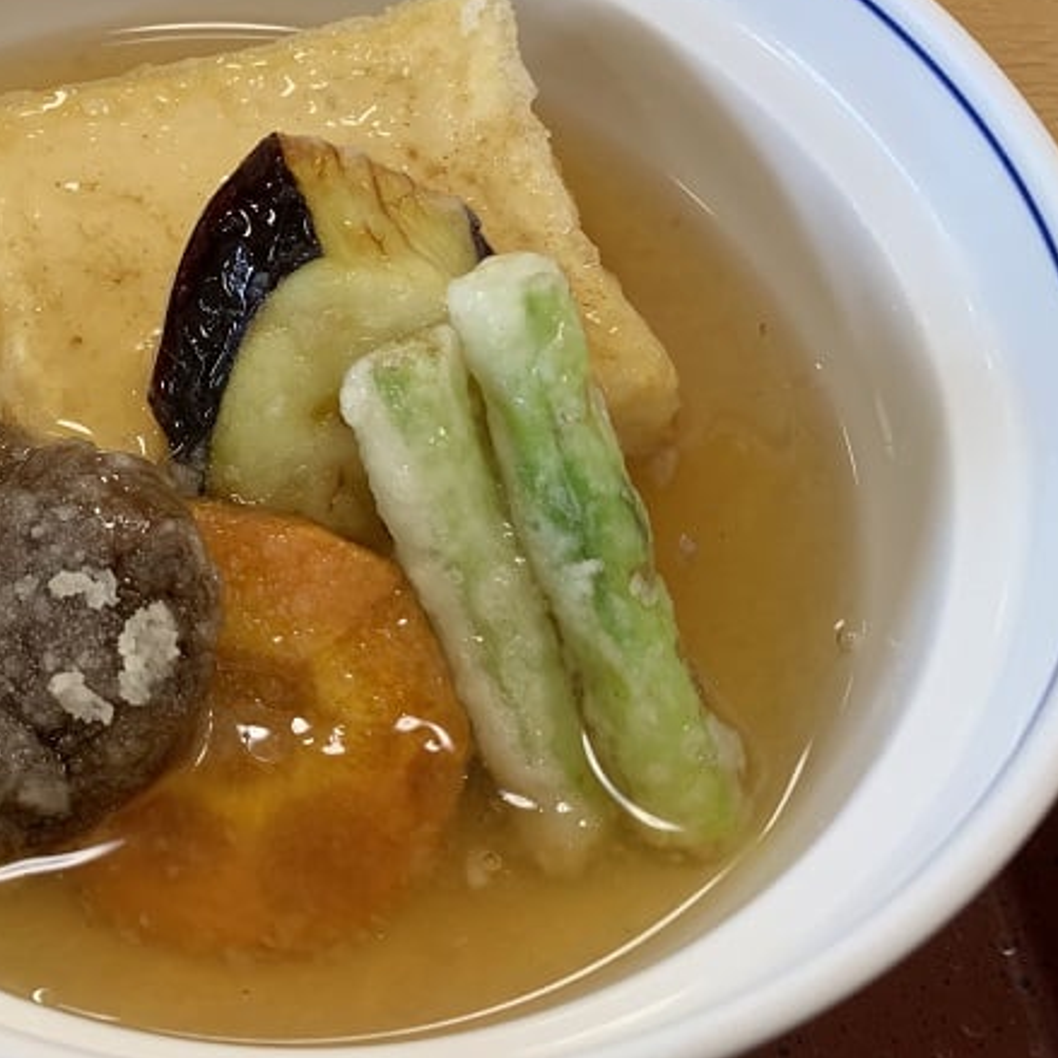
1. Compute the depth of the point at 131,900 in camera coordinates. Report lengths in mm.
roughly 238 mm
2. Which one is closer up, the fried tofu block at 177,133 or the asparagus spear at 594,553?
the asparagus spear
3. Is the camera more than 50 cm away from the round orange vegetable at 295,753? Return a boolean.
false
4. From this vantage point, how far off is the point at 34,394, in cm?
roughly 25.4 cm
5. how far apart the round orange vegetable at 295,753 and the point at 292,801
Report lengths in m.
roughly 0.005 m
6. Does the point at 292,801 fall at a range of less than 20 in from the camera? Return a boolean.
true
